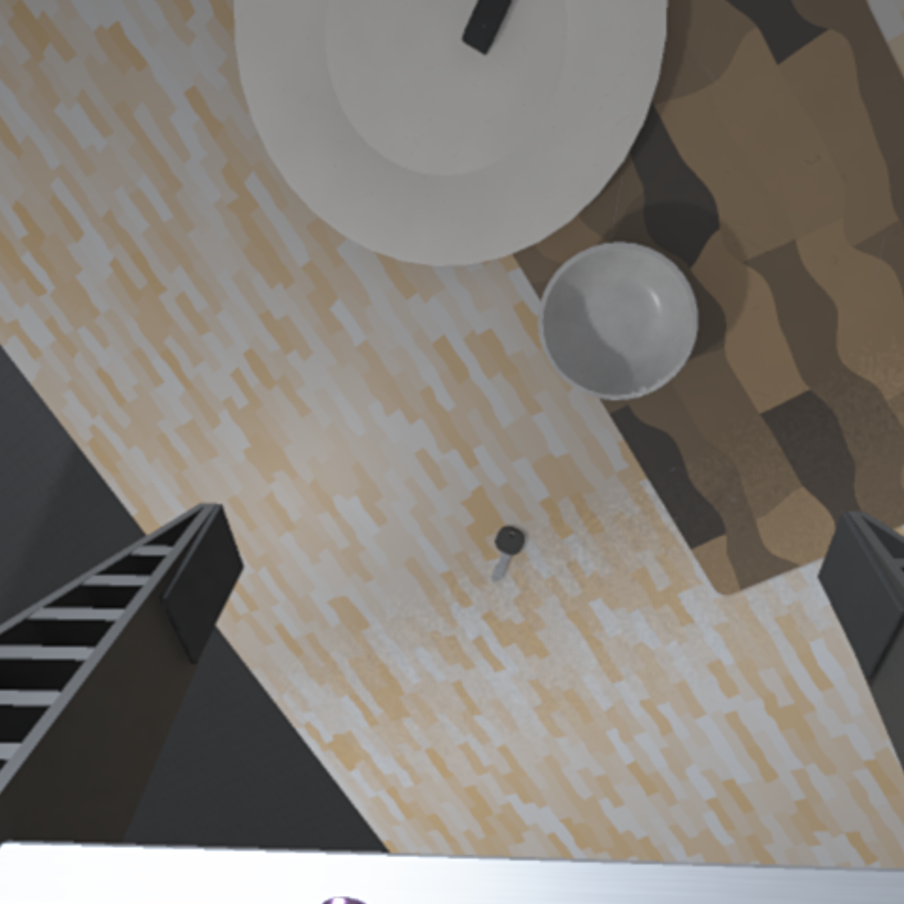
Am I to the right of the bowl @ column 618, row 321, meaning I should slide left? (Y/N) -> N
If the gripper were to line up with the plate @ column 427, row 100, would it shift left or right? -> left
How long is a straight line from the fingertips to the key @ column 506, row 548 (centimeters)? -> 36
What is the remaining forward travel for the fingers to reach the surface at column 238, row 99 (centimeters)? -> 37
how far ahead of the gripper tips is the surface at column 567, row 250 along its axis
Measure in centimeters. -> 31
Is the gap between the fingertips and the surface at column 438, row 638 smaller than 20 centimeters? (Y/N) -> N
